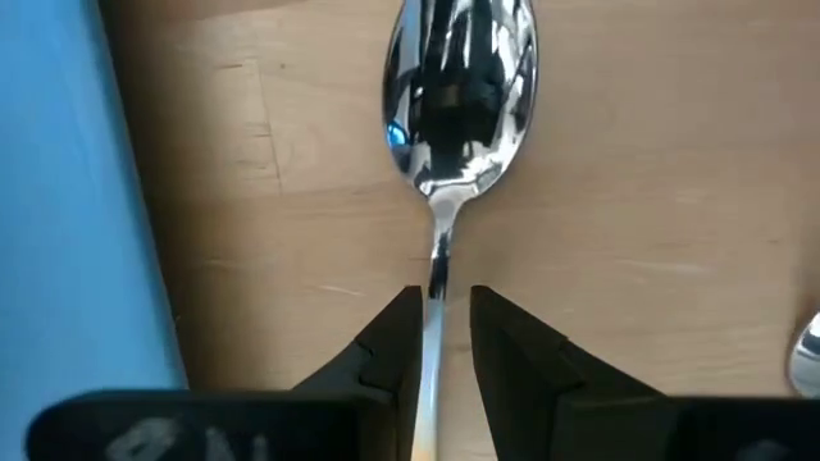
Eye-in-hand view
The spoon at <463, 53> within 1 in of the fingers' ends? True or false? False.
